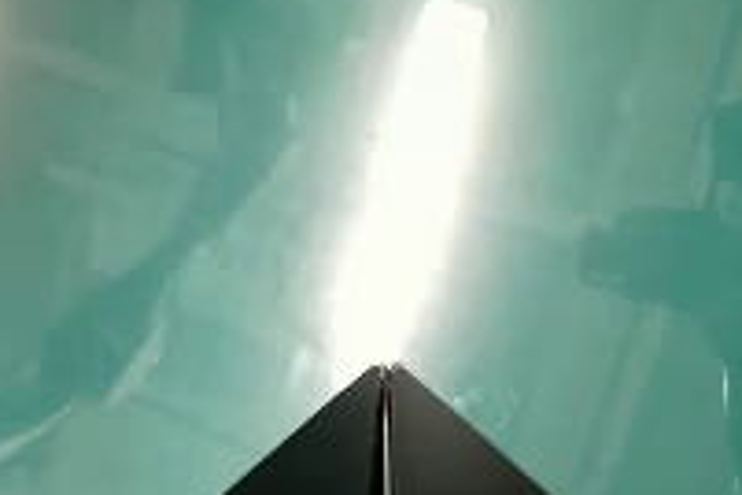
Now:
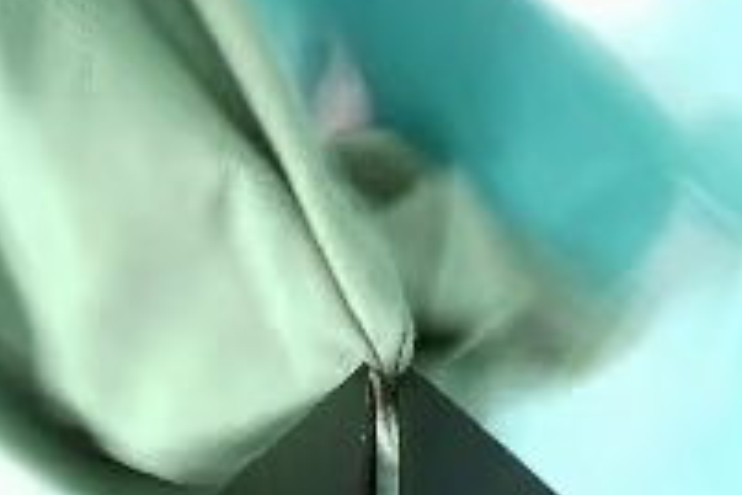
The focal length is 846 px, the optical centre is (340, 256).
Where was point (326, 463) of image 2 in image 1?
on the gripper
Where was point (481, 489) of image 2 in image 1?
on the gripper
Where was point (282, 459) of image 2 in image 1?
on the gripper
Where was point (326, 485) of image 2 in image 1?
on the gripper
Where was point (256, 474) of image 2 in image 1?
on the gripper
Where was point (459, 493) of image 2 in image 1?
on the gripper
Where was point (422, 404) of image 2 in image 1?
on the gripper
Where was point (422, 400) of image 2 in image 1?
on the gripper
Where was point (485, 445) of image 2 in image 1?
on the gripper
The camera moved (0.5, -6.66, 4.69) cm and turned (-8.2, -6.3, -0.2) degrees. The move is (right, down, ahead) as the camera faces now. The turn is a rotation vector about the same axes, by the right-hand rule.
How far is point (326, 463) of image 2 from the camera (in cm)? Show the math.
Same point in image 1: it moves with the camera, so can't triangulate
Depth by eye ≈ 12.2 cm
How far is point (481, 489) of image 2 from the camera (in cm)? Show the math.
Same point in image 1: it moves with the camera, so can't triangulate
Depth by eye ≈ 11.2 cm
